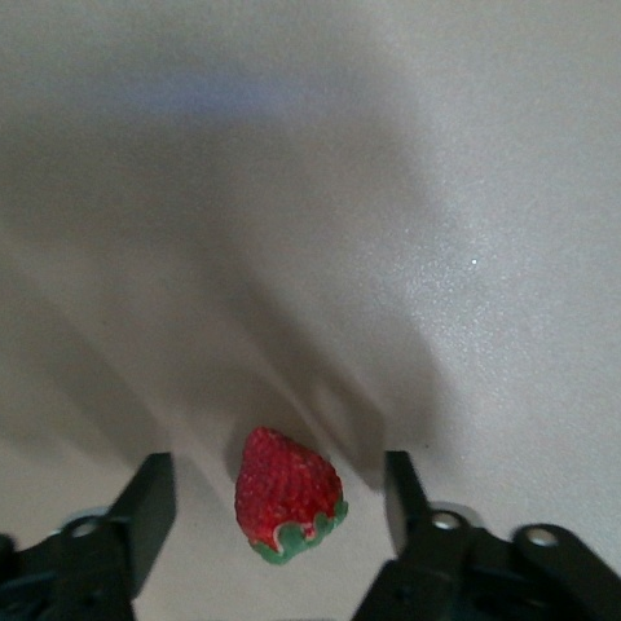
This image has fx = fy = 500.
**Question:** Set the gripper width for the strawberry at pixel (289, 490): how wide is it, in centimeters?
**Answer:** 3.3 cm.

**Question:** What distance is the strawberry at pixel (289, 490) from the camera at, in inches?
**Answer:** 5.3 in.

